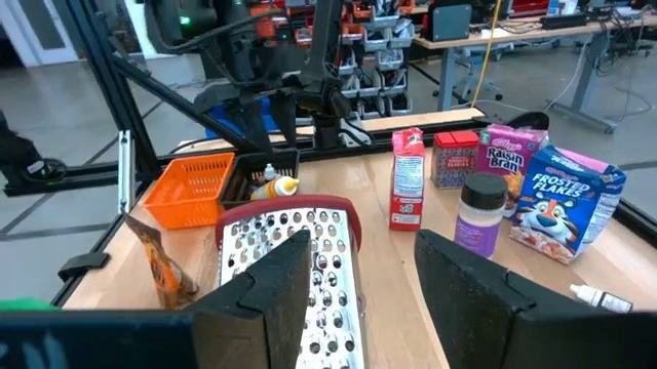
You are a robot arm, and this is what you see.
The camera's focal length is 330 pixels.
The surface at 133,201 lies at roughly 0.606 meters from the camera.
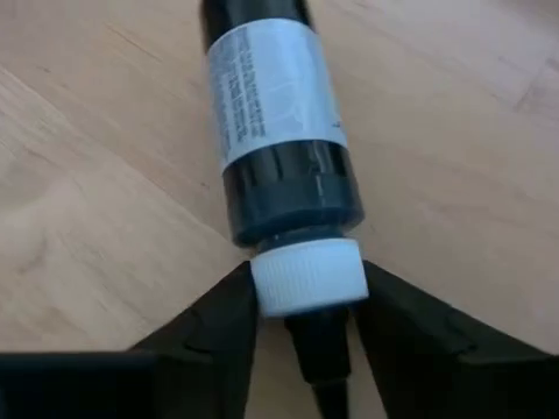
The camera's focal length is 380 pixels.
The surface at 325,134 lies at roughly 0.090 meters from the camera.
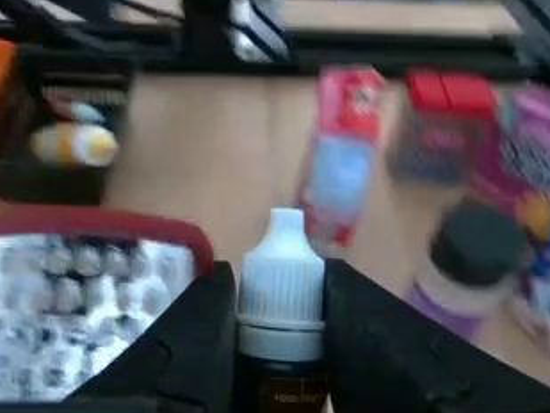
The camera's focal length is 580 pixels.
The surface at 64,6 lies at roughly 0.150 meters from the camera.
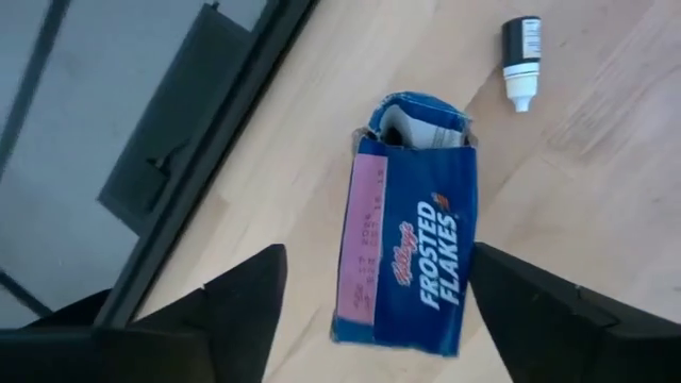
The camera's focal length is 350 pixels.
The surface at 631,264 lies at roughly 0.197 meters from the camera.
